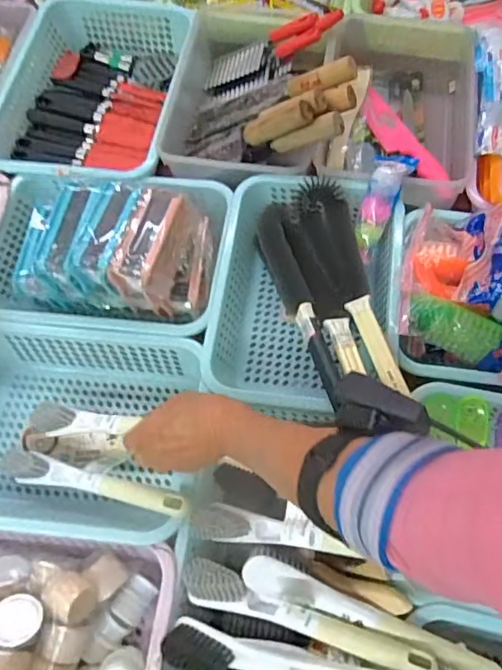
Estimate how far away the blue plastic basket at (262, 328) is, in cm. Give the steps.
Opposite edges: (299, 176), (299, 419)
True size ≈ 30.9 cm
Size in the image = 419 − 176 = 243 px
Focal length ≈ 550 px
Depth = focal length × true size ÷ size in the image = 550 × 30.9 ÷ 243 = 69.9 cm
